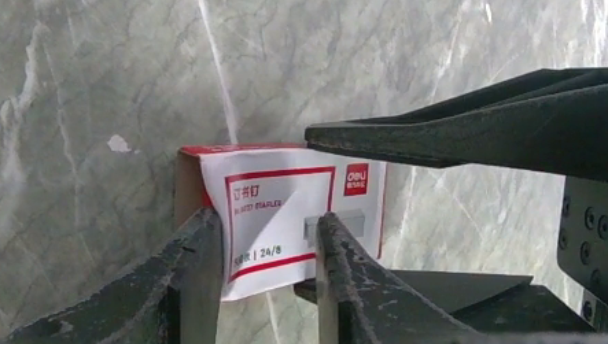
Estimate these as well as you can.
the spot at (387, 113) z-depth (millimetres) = 213
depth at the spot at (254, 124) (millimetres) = 168
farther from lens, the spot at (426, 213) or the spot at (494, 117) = spot at (426, 213)
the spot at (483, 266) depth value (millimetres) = 275
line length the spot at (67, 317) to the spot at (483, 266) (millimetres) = 226
